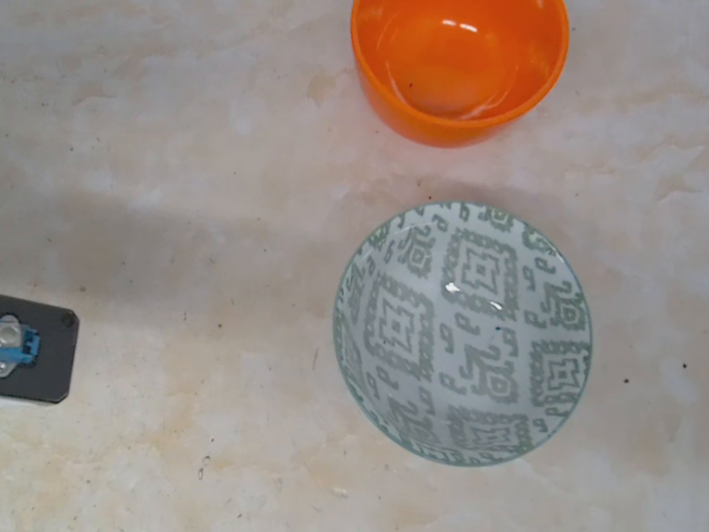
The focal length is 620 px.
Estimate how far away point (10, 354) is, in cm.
20.5
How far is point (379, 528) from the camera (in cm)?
31.0
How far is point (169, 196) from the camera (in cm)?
35.1
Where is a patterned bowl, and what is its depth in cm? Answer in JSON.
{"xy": [457, 312], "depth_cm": 31.5}
